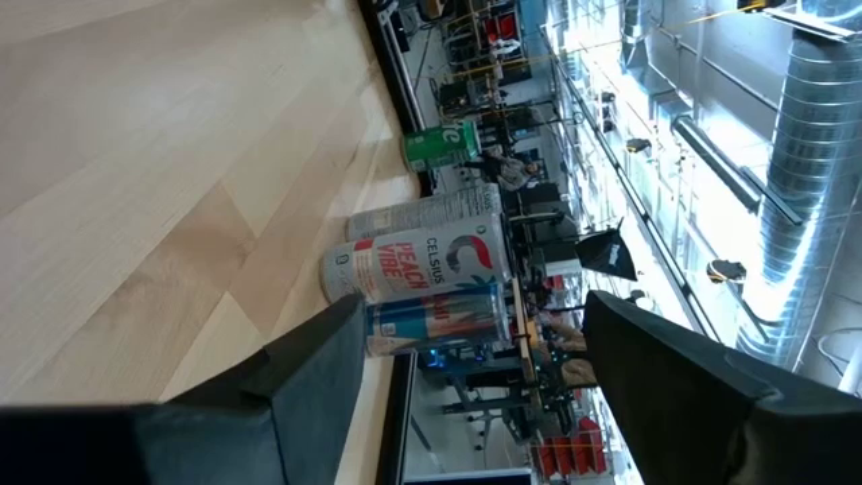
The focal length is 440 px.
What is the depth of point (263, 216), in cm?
30.9
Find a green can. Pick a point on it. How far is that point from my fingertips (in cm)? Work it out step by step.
Where the fingertips would meet: pixel (466, 318), depth ~ 10.9 cm
Green can: pixel (445, 146), depth ~ 71.4 cm
Ahead = object depth - fingertip depth = 71.4 - 10.9 = 60.5 cm
Right of the fingertips ~ 2.5 cm
Down from the fingertips ~ -17.5 cm
Straight-line distance = sqrt(ahead**2 + right**2 + down**2) = sqrt(60.5**2 + 2.5**2 + (-17.5)**2) = 63.0 cm
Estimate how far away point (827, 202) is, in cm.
262.7
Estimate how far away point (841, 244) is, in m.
2.780
